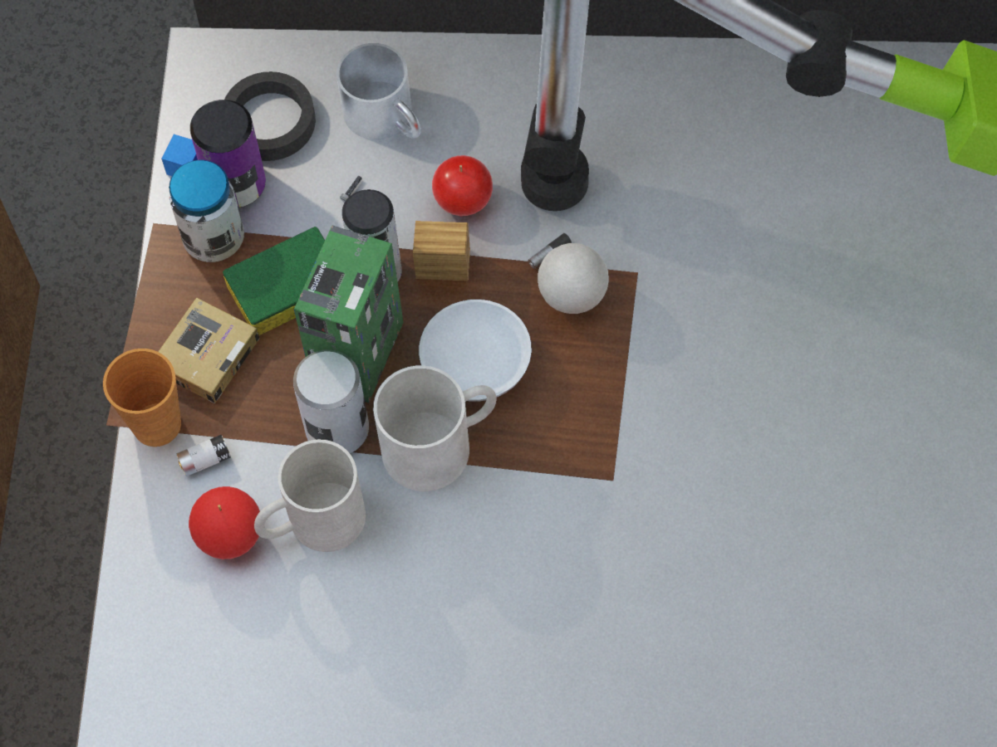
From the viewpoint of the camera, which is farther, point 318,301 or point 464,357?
point 464,357

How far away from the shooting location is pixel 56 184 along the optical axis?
10.397ft

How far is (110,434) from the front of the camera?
2.990 meters

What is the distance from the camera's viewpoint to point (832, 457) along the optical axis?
7.315ft

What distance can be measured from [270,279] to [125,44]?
3.602 feet

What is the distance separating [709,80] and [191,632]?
84.1 centimetres

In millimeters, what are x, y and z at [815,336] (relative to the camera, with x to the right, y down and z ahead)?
(333, -39, 2291)

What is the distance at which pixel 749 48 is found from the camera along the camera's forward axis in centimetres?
245.2

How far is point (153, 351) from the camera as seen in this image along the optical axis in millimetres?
2186

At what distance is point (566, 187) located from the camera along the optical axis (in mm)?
2338

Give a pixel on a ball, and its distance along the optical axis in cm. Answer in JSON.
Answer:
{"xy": [572, 278], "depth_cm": 224.9}

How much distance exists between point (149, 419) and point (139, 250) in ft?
3.216

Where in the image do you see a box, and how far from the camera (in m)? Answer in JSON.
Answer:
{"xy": [352, 303], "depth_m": 2.128}

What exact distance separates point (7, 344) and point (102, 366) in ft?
0.511

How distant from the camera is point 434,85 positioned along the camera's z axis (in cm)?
244.3

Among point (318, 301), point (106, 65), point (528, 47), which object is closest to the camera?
point (318, 301)

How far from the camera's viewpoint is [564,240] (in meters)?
2.334

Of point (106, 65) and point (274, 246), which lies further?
point (106, 65)

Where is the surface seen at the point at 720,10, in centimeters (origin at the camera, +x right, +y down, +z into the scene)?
(20.5, -33.5, 200.8)
